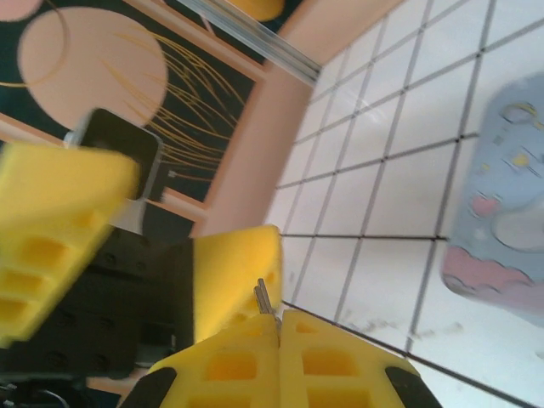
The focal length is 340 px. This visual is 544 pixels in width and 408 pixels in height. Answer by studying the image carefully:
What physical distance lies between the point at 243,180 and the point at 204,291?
58.3 centimetres

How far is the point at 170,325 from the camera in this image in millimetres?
166

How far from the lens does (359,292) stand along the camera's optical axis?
346mm

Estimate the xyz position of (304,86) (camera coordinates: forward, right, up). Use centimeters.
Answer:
(81.5, 8.0, 29.5)

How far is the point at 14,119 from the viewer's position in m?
0.574

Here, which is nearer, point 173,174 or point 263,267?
point 263,267

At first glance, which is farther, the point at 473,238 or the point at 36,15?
the point at 36,15

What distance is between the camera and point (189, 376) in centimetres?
6.1

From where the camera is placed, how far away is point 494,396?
0.670ft

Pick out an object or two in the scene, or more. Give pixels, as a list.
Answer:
- key (264,296)

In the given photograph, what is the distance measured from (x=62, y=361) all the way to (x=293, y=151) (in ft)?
1.950

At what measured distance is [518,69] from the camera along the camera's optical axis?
287 millimetres

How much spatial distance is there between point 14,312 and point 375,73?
1.747 ft

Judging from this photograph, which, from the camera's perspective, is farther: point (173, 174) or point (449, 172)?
point (173, 174)

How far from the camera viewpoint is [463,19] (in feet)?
1.247

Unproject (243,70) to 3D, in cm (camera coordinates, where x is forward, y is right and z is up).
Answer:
(75.8, -6.4, 30.9)

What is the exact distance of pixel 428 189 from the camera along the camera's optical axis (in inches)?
12.65

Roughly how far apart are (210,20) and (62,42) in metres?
0.294
